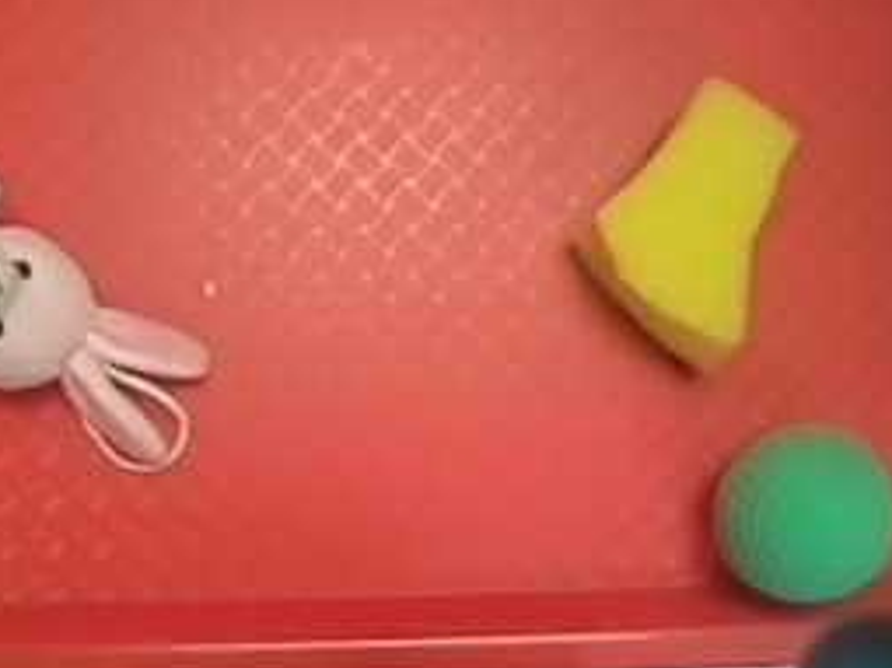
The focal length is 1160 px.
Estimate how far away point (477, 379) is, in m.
0.289
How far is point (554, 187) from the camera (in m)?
0.292
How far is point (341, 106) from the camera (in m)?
0.293
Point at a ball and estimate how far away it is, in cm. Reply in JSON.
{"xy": [806, 512], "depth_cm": 26.2}
